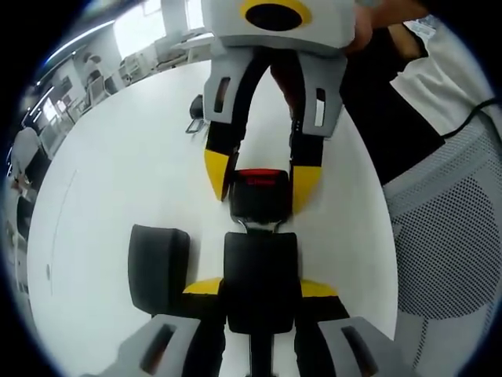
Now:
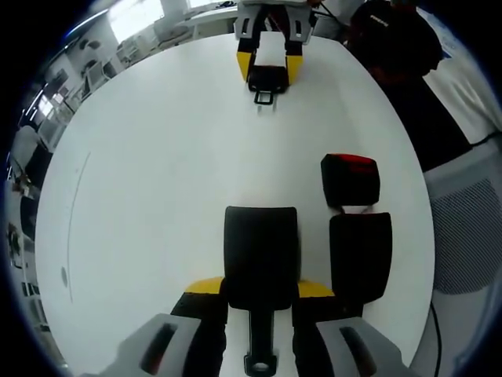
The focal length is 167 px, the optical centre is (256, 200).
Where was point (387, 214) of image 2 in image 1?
[296, 233]
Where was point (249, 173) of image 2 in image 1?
[169, 192]
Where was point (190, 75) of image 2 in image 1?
[155, 104]
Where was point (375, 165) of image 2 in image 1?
[285, 177]
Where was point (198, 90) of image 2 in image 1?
[156, 119]
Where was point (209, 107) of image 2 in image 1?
[157, 135]
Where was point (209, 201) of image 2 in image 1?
[138, 215]
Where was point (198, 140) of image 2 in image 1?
[142, 164]
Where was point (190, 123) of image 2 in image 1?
[141, 149]
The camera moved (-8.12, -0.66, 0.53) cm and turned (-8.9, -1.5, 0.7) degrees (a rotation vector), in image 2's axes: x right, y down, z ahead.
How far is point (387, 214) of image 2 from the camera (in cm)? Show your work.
Match in image 1: (296, 233)
Lens distortion: too large to triangulate
Depth by eye ≈ 11.0 cm
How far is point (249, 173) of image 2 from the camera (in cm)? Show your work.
Match in image 1: (169, 192)
Lens distortion: too large to triangulate
Depth by eye ≈ 15.1 cm
